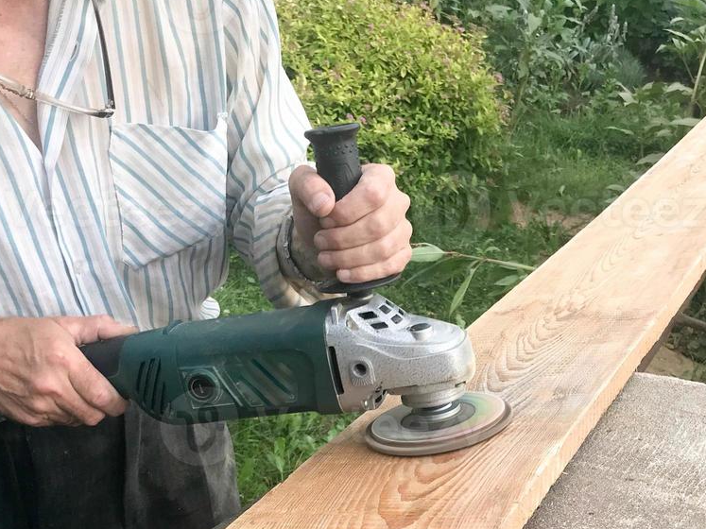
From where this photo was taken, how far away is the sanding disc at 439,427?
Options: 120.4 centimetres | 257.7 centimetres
120.4 centimetres
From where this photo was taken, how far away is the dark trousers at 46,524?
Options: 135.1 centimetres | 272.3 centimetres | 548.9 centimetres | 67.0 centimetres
135.1 centimetres
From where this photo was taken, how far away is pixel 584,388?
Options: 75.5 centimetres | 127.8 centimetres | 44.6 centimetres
127.8 centimetres
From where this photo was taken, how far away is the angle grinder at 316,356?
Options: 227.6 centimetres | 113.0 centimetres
113.0 centimetres
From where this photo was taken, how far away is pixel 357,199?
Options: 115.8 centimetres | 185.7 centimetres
115.8 centimetres
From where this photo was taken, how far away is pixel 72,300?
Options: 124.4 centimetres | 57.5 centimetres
124.4 centimetres
